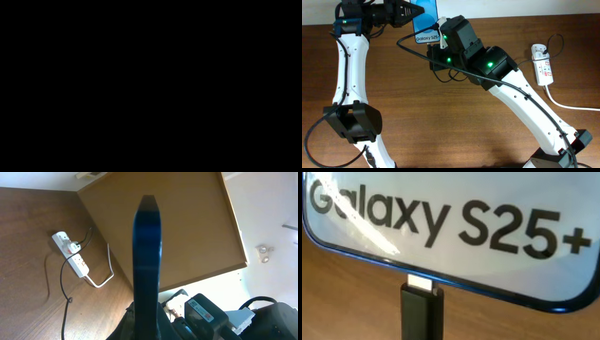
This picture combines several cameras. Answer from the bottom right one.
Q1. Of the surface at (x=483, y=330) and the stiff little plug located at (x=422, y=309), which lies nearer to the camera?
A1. stiff little plug located at (x=422, y=309)

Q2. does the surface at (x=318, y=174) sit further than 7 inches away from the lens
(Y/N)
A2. N

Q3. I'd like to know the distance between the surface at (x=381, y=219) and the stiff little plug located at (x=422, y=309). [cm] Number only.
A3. 2.3

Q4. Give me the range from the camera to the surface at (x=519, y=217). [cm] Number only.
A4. 6.3

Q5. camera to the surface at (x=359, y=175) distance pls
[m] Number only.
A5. 0.076

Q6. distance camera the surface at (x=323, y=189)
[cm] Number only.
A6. 8.1

